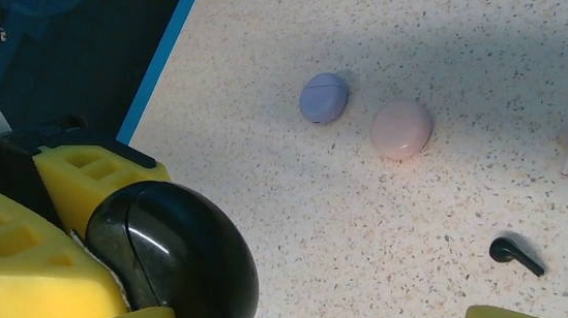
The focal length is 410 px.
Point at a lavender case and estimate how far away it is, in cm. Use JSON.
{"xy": [323, 97], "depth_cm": 37.1}
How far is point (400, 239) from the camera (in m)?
0.303
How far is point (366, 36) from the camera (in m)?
0.391
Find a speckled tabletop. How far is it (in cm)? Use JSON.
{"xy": [446, 27], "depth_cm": 33.8}
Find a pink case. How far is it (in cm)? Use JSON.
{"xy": [401, 128], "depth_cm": 31.0}
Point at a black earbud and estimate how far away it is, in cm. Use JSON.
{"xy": [516, 254], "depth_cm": 24.1}
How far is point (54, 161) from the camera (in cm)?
12.8
